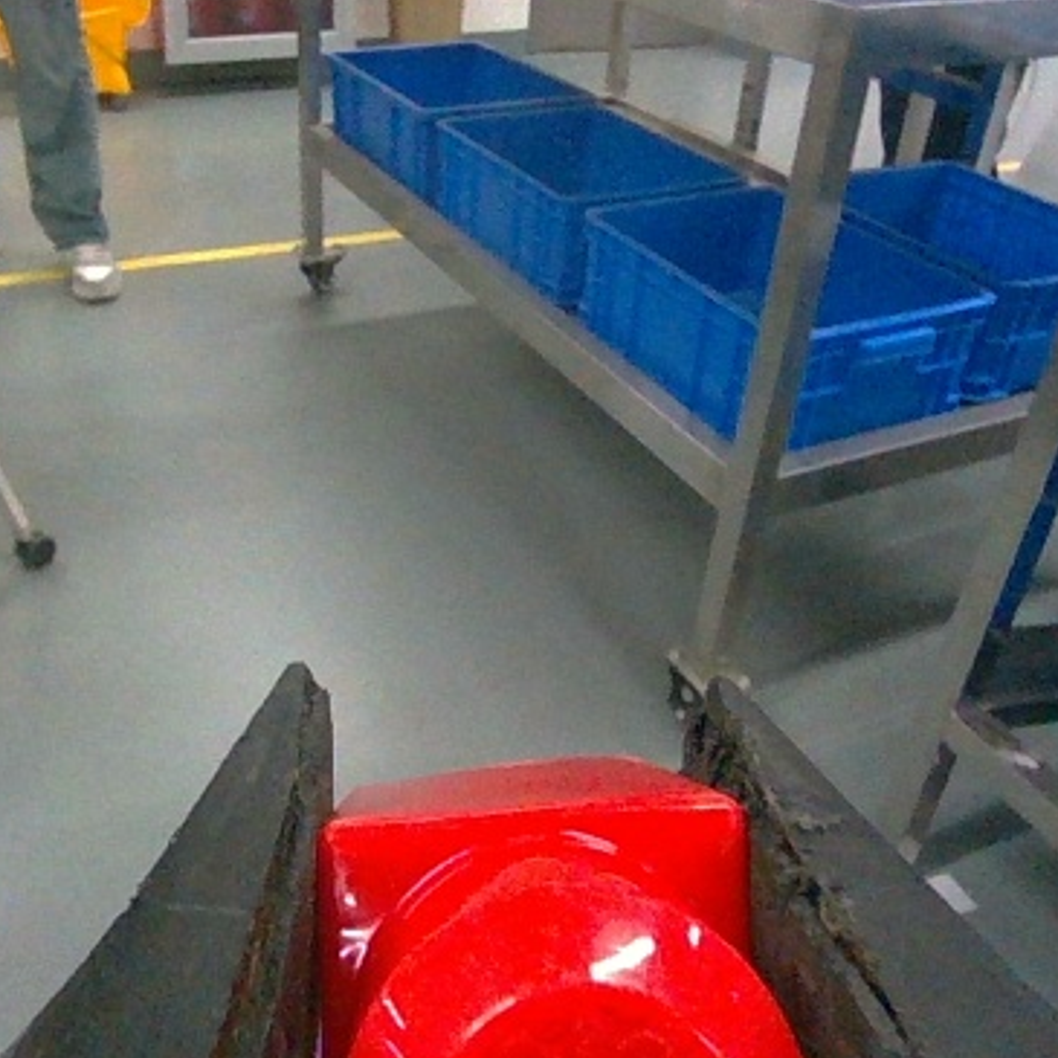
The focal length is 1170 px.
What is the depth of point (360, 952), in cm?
8.0
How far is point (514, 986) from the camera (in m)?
0.066
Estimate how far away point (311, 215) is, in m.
2.503
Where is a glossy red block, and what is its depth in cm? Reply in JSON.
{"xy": [540, 929], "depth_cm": 7.1}
